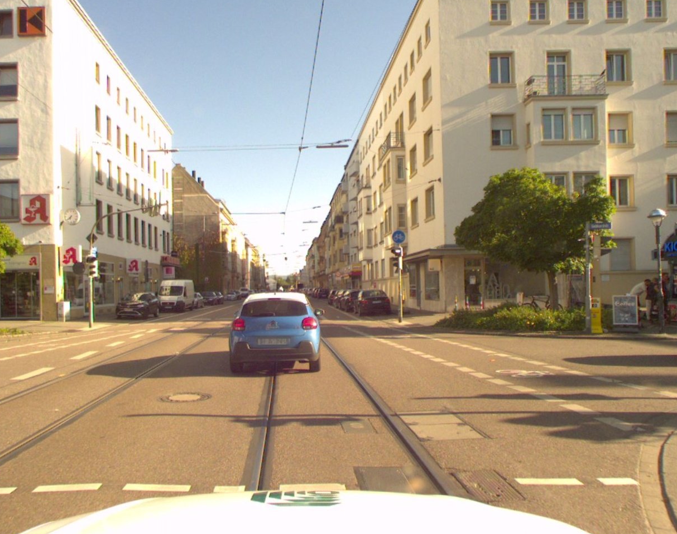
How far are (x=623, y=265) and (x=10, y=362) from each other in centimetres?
2839

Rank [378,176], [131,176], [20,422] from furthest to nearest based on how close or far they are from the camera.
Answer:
1. [378,176]
2. [131,176]
3. [20,422]

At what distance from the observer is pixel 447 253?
1077 inches

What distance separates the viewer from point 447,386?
335 inches

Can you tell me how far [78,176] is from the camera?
97.3ft

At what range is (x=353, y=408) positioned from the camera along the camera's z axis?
6959 millimetres

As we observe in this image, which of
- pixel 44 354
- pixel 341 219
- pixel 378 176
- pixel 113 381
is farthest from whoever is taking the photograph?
pixel 341 219

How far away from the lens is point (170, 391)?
816 cm

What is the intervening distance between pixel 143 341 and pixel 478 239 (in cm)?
1286

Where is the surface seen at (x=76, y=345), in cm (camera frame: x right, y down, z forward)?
(-803, 236, 1575)

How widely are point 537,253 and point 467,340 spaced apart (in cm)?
447

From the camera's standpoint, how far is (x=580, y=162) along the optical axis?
2829 centimetres

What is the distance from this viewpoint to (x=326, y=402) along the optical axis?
291 inches

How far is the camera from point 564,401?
7.44 m

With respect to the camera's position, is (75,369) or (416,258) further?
(416,258)

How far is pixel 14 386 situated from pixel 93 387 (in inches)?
57.6

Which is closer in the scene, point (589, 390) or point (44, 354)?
point (589, 390)

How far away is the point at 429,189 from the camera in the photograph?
31414 mm

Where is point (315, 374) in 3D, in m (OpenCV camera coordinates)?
(-0.45, 1.92, 9.69)

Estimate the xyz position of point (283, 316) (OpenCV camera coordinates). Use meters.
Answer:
(-0.99, 0.86, 9.40)

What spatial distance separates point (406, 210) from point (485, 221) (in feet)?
54.7

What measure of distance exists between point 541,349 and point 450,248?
1392 centimetres

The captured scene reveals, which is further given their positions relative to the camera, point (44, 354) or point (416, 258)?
point (416, 258)
